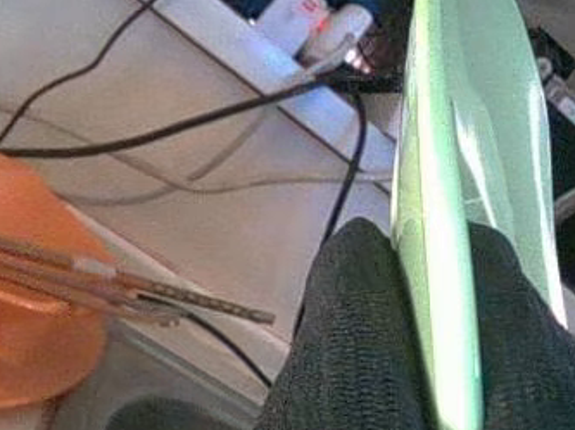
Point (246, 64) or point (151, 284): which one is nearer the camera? It's point (151, 284).
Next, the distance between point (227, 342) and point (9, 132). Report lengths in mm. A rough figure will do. Just about 231mm.
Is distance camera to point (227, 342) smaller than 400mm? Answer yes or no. no
